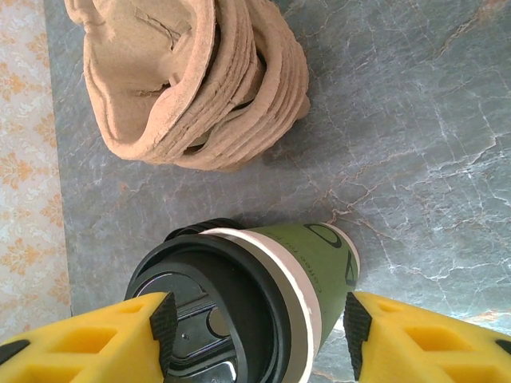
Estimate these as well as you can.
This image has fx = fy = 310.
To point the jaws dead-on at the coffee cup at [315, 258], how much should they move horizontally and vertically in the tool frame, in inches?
The gripper should go 1.2 in right and 1.3 in down.

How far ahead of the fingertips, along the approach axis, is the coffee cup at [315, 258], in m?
The coffee cup at [315, 258]: 0.063 m.

